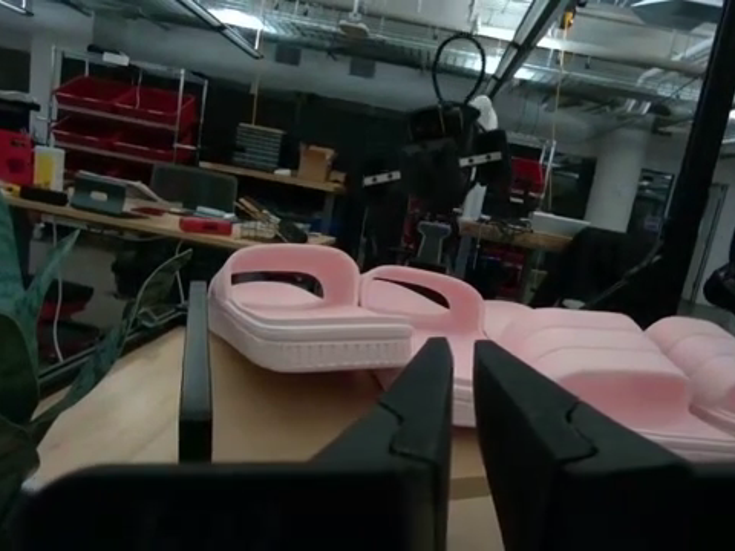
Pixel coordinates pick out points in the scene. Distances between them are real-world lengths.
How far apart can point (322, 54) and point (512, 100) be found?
2.008 m

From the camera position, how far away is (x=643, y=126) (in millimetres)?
4857

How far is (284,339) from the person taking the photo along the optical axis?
248mm

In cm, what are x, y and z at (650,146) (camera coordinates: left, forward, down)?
(-291.4, 483.5, -133.8)

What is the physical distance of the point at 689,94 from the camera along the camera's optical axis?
4720mm

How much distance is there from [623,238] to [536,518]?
266.3 cm

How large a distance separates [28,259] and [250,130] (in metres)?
2.846

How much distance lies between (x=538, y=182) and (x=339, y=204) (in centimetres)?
205.7

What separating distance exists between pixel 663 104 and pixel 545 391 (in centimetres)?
589.1

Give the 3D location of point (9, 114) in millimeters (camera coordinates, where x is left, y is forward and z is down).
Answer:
(1841, 2751, -837)

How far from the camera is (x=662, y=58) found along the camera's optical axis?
440.3 centimetres

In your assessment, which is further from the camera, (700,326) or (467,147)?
(467,147)

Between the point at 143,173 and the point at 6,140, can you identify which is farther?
the point at 143,173

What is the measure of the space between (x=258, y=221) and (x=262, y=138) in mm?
2921

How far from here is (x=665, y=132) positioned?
4825 millimetres

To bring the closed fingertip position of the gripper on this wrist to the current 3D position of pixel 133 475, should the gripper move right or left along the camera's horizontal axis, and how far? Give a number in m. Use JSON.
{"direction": "left", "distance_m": 0.038}

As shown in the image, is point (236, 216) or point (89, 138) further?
point (89, 138)

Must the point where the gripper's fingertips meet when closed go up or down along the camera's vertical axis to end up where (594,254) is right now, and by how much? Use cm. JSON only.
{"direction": "up", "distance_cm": 12.5}

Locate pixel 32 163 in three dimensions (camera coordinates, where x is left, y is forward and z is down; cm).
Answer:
(160.1, 254.4, -54.2)

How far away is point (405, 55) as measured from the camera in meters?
5.087

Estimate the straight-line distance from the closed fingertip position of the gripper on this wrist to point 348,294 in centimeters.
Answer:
24.5

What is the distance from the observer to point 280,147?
17.192ft

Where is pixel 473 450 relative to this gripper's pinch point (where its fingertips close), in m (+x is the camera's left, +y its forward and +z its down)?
(-0.033, 0.139, 0.069)

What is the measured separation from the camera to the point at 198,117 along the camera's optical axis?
513.9 cm

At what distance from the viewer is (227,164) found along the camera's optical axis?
5.234 m

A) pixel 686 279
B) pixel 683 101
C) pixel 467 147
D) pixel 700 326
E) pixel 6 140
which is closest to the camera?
pixel 700 326

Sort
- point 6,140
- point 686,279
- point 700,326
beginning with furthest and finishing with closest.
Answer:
1. point 6,140
2. point 686,279
3. point 700,326
